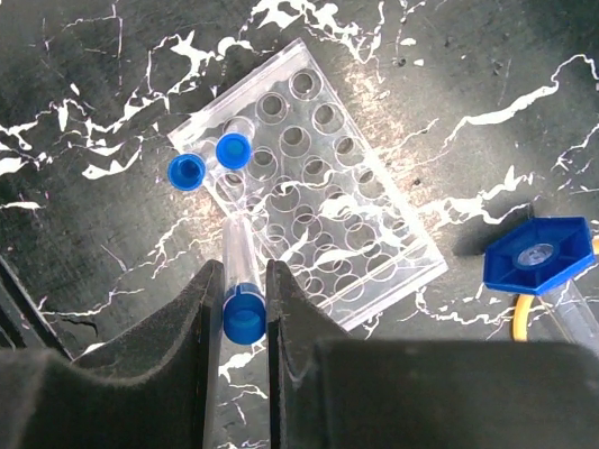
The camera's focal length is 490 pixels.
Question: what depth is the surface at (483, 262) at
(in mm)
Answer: 285

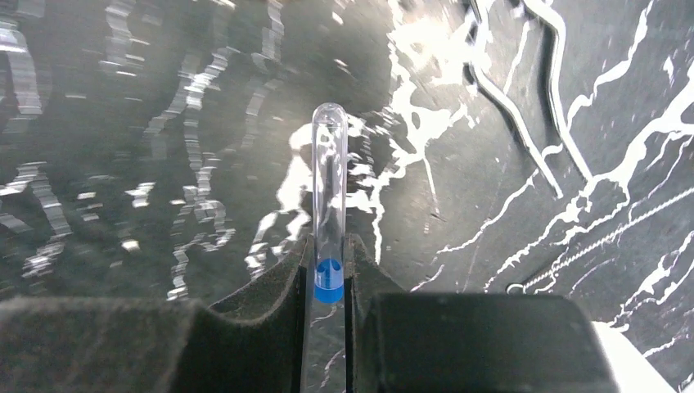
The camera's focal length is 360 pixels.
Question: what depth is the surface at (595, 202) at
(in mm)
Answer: 176

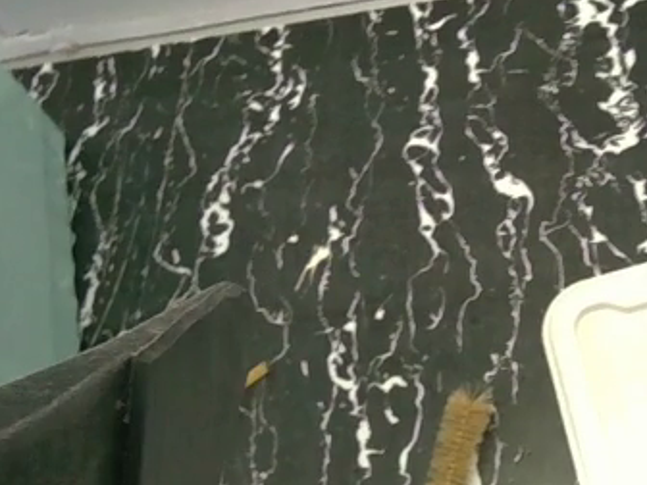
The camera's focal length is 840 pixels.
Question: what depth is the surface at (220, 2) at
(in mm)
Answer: 715

